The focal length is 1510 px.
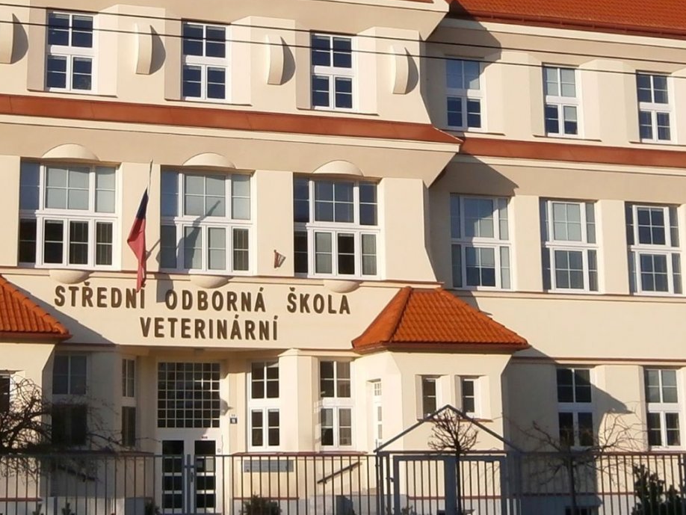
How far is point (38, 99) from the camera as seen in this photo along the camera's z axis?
2953cm

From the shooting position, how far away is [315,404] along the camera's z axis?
30648mm

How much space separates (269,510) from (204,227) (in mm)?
8796

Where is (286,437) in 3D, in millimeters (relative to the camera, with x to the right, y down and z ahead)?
(-1139, 3646, 30691)

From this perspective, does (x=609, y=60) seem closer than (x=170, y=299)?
No

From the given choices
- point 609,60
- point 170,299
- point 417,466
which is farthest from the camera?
point 609,60

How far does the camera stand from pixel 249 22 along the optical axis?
31.5 m

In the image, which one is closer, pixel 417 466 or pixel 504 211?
pixel 417 466

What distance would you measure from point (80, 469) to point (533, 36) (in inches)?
671

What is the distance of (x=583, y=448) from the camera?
32.5 m

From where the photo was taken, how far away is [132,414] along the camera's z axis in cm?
3036

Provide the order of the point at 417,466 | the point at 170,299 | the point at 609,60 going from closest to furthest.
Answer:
1. the point at 417,466
2. the point at 170,299
3. the point at 609,60

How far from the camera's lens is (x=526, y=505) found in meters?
23.9

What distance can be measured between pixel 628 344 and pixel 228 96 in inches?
424

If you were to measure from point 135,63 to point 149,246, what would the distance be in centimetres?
373

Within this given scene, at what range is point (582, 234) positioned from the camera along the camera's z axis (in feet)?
114

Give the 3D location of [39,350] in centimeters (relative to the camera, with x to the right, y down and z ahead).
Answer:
(-556, 170, 2787)

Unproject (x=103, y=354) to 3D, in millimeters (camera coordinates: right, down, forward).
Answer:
(-4616, 1871, 29269)

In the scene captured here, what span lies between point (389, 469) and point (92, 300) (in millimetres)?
8889

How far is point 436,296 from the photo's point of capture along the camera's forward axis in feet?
103

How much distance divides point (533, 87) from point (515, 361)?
6.58 metres

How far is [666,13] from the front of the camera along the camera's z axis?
3764 centimetres
